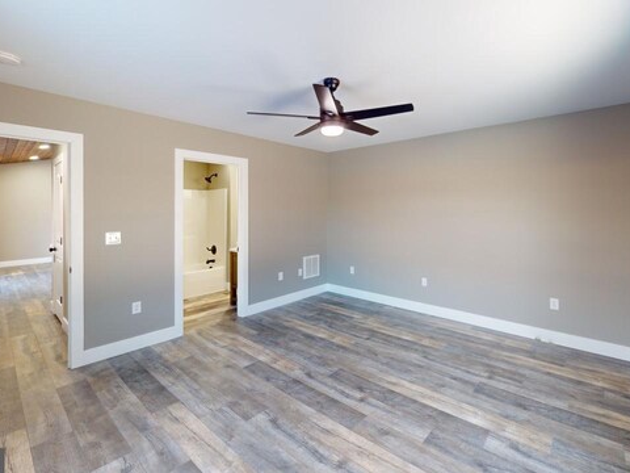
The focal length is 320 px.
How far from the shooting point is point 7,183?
8687 mm

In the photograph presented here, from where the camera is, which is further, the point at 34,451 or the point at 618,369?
the point at 618,369

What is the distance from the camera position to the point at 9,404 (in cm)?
264

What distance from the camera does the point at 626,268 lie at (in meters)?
2.75

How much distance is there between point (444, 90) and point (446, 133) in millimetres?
1509

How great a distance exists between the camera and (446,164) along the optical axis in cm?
406

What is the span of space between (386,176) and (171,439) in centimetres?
399

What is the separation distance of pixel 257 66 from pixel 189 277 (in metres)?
4.06

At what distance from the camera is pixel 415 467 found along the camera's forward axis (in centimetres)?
175

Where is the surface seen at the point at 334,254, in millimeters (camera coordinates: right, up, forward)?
(375, -310, 5606)

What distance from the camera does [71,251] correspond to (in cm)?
323

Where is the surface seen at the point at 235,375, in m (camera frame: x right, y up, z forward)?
(-0.69, -1.24, 2.94)

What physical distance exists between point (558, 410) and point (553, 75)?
250 centimetres

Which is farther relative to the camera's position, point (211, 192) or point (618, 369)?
point (211, 192)

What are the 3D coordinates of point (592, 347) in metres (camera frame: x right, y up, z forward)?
(2.85, -1.13, 2.96)

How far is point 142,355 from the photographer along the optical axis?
344 centimetres

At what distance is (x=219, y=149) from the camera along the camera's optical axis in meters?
4.18

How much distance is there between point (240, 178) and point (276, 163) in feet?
2.14

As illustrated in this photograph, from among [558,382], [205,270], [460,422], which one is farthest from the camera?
[205,270]

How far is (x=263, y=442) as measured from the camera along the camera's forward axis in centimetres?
206

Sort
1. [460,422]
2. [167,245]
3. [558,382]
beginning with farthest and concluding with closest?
[167,245]
[558,382]
[460,422]

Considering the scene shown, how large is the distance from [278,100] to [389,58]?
1206mm

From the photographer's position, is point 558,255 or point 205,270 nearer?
point 558,255
